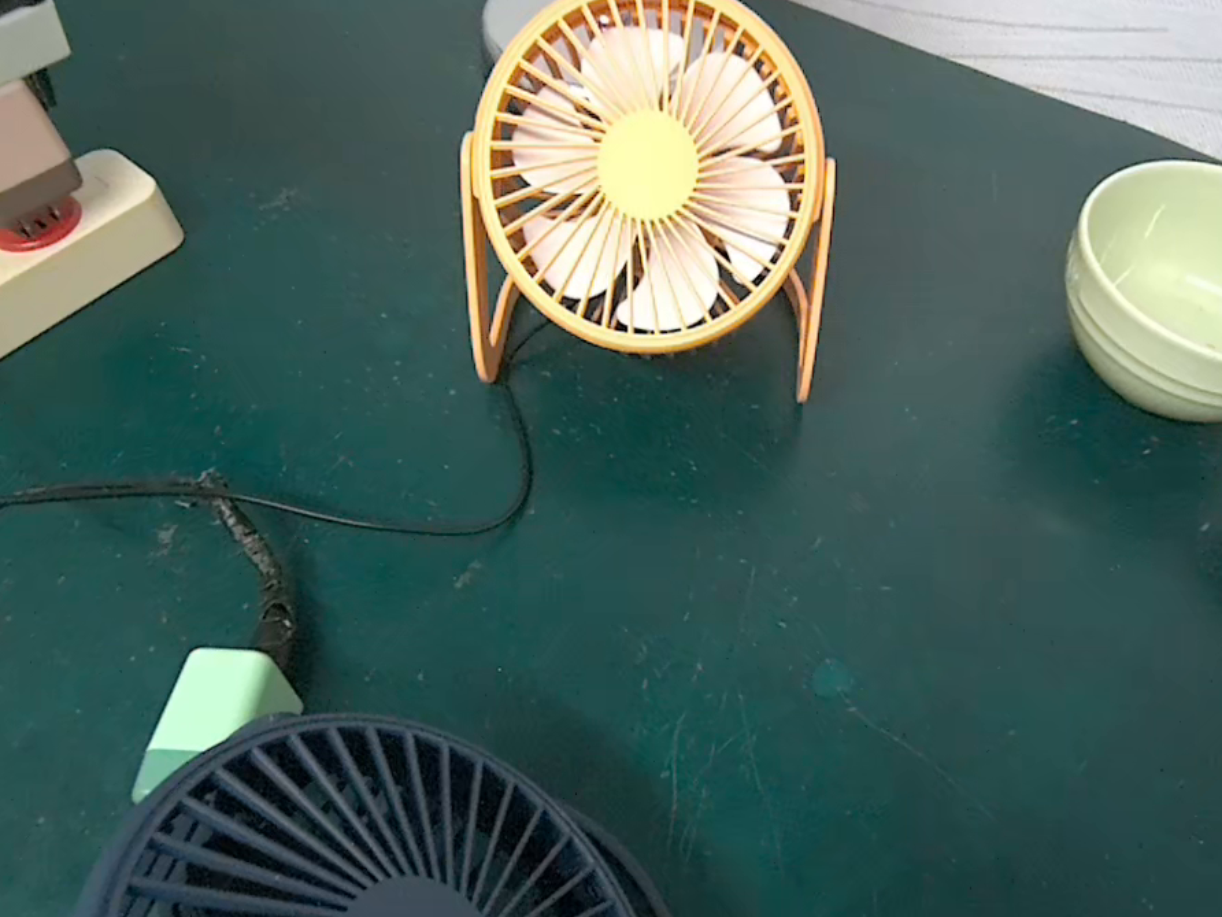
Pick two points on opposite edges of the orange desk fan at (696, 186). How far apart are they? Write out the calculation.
Real size: about 14.2 cm
Edges: (460, 171), (833, 195)
Size in pixels = sqrt((833 - 460)^2 + (195 - 171)^2) = 374 px
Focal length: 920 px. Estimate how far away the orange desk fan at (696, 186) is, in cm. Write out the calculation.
Depth = focal length * real size / size in pixels = 920 * 14.2 / 374 = 34.9 cm
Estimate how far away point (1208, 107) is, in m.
0.53
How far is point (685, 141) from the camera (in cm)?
35.5
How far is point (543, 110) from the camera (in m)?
0.36
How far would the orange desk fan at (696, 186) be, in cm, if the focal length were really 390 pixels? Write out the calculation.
Depth = focal length * real size / size in pixels = 390 * 14.2 / 374 = 14.8 cm
